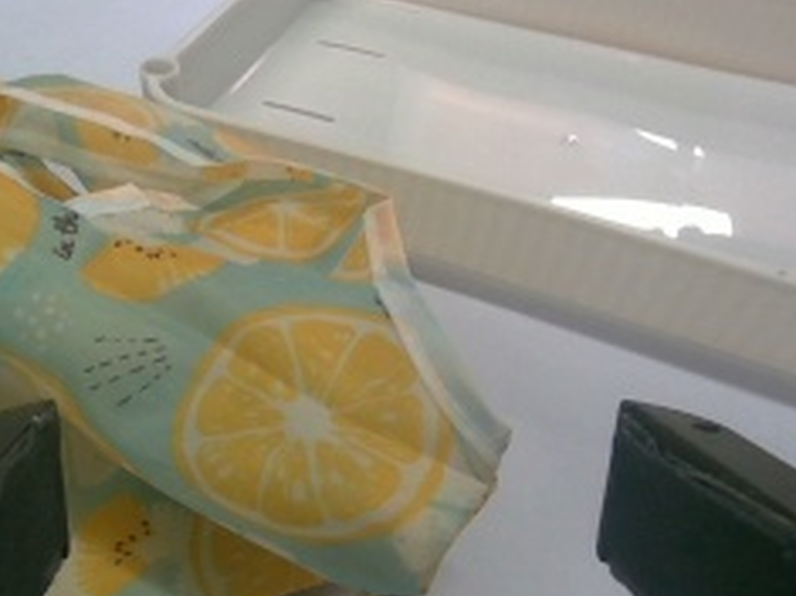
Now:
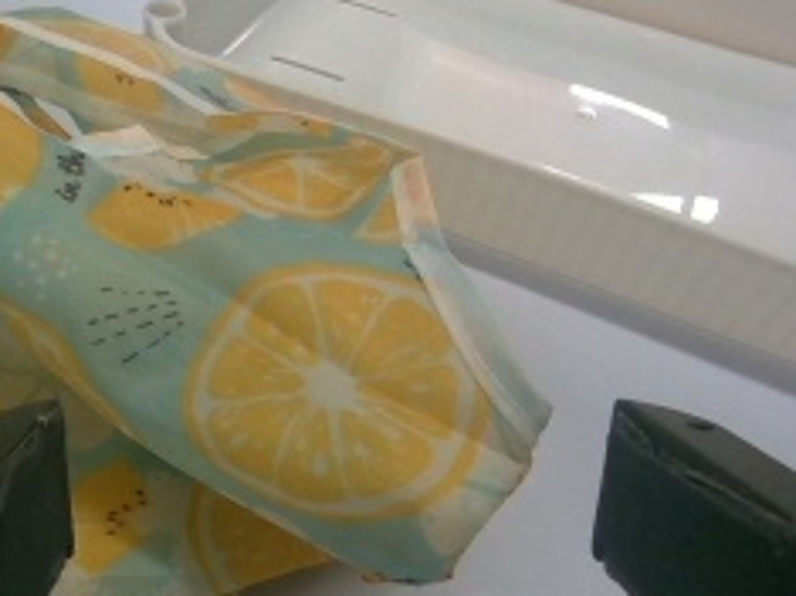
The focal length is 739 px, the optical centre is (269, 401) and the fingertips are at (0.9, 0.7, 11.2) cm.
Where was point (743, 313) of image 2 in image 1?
[727, 325]
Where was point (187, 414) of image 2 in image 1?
[178, 450]
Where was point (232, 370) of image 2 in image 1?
[217, 408]
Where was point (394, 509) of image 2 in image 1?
[368, 530]
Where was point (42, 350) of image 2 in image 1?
[45, 396]
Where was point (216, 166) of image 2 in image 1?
[206, 215]
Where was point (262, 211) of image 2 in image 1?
[244, 257]
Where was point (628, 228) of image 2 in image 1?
[608, 250]
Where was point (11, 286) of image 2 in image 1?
[15, 339]
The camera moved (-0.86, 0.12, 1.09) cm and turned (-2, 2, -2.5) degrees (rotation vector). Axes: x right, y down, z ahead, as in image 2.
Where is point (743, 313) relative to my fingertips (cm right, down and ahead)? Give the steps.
Match in image 1: (727, 325)
Lens distortion: small
Without the rotation = (727, 325) rotated by (2, -2, 2.5) degrees = (697, 320)
Disparity in x = 697 - 743 = -46 px
Pixels from centre = 697 - 269 = 428 px
Depth = (focal length * move right - pixels from centre * move ahead) / disparity = (739 * (-0.86) - 428 * 1.09) / (-46) = (-635.54 - 466.52) / (-46) = -1102.06 / (-46) = 24.0 cm
Right of the camera: about 15.6 cm
Down from the camera: about -2.9 cm
Offset = (right, down, depth) - fingertips = (15.6, -2.9, 24.0) - (0.9, 0.7, 11.2) = (14.7, -3.6, 12.8) cm
Would the fingertips close on that exact spot? no
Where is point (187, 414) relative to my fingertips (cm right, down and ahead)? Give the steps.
Match in image 1: (178, 450)
Lens distortion: small
Without the rotation = (178, 450) rotated by (2, -2, 2.5) degrees = (150, 420)
Disparity in x = 150 - 187 = -37 px
Pixels from centre = 150 - 269 = -119 px
Depth = (focal length * move right - pixels from centre * move ahead) / disparity = (739 * (-0.86) - (-119) * 1.09) / (-37) = (-635.54 - (-129.71)) / (-37) = -505.83 / (-37) = 13.7 cm
Right of the camera = (x - centre x) * depth / focal length = (187 - 269) * 13.7 / 739 = -1.5 cm
Down from the camera = (y - centre y) * depth / focal length = (414 - 401) * 13.7 / 739 = 0.2 cm
Offset = (right, down, depth) - fingertips = (-1.5, 0.2, 13.7) - (0.9, 0.7, 11.2) = (-2.4, -0.5, 2.5) cm
Would the fingertips close on that exact spot? no
